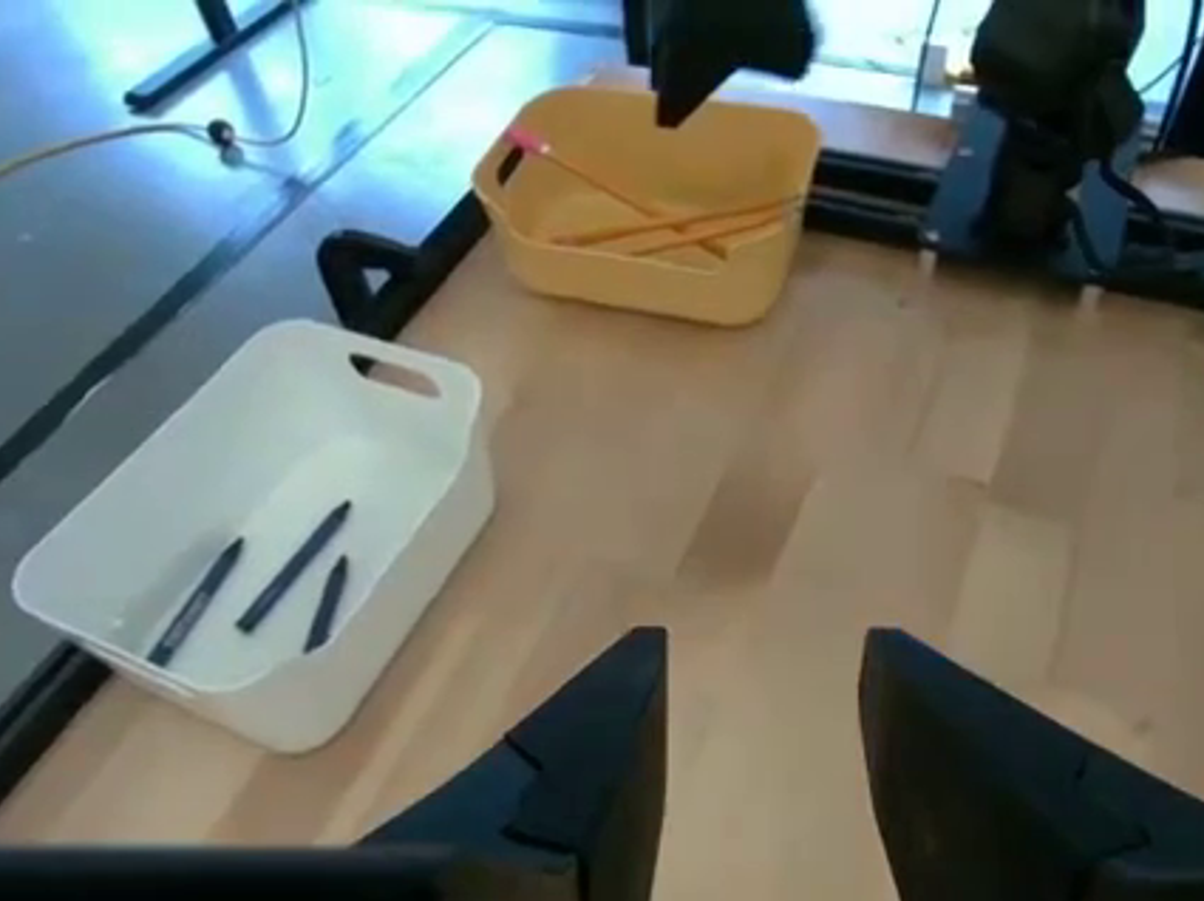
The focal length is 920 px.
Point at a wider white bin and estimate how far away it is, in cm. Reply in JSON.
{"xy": [250, 553], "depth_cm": 49.1}
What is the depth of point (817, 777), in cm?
40.9
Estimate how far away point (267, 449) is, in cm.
50.7
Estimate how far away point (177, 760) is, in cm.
42.4
